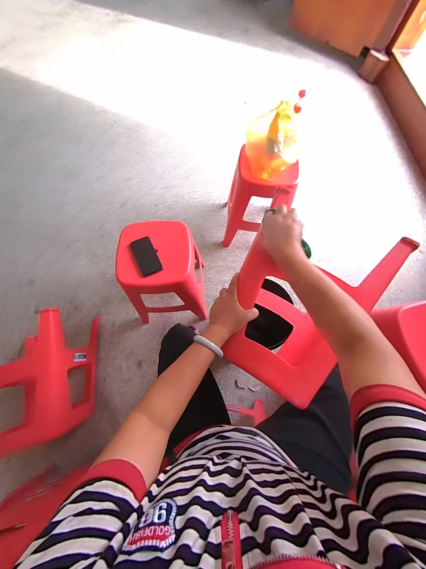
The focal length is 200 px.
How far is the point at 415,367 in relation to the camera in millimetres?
621

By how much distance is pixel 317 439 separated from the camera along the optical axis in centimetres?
50.4

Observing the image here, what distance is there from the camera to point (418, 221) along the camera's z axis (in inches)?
55.52

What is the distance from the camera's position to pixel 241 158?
2.965 ft

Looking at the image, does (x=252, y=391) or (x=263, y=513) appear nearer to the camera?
(x=263, y=513)

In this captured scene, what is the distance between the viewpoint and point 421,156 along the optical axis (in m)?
1.528

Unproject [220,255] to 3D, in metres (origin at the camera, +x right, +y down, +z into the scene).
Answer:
(0.045, -0.186, 1.277)

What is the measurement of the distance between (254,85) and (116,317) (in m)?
2.489

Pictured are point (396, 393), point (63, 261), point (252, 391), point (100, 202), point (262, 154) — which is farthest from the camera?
point (100, 202)

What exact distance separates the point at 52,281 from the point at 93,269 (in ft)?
0.887

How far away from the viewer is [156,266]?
737 millimetres

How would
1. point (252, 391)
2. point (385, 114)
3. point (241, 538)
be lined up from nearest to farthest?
1. point (241, 538)
2. point (252, 391)
3. point (385, 114)

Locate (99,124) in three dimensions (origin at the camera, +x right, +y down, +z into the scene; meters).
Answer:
(-0.941, -1.327, 1.644)

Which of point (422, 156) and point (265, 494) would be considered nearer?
point (265, 494)

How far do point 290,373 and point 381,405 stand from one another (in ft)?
0.808

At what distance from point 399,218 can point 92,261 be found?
221.8cm

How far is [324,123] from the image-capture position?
6.492 feet

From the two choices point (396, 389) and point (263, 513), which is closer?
point (263, 513)

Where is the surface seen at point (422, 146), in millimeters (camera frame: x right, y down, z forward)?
(1582, -1037, 1497)

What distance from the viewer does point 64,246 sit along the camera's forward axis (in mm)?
1241

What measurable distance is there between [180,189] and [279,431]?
148.7 centimetres

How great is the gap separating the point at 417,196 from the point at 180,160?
5.980ft

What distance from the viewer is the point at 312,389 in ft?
1.450
